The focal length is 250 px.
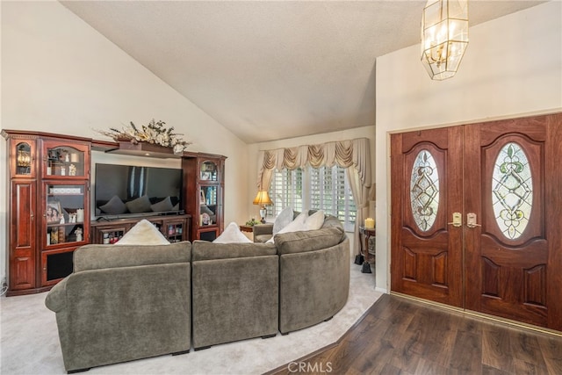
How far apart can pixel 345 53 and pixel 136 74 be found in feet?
12.4

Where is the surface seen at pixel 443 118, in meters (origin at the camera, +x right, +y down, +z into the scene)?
(1.88, -0.80, 2.93)

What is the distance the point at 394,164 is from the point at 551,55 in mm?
1686

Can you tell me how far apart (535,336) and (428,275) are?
0.96 meters

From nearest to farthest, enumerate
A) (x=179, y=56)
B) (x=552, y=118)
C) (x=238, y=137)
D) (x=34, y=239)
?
(x=552, y=118) < (x=34, y=239) < (x=179, y=56) < (x=238, y=137)

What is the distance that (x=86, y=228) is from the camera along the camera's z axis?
3734 millimetres

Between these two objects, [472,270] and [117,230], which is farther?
[117,230]

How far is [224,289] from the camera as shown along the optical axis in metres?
2.14

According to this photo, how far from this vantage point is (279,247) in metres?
2.36

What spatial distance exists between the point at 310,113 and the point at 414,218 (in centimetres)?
267

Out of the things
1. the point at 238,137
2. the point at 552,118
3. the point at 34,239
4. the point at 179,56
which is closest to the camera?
the point at 552,118

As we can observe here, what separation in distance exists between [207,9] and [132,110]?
8.08ft

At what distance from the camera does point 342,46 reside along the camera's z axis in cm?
324

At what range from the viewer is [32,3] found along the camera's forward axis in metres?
3.51

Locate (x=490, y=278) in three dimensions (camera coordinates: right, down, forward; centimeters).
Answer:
(220, 96, 267)

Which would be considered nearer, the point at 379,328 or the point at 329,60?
the point at 379,328

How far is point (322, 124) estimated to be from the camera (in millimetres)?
5062

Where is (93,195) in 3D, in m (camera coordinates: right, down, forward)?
(-3.10, 0.13, 4.20)

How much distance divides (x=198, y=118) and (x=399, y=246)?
4.73 m

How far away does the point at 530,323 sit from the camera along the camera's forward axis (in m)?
2.47

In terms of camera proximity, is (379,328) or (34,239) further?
(34,239)

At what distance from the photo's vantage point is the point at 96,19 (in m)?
3.88

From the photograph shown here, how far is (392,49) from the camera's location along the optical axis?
127 inches
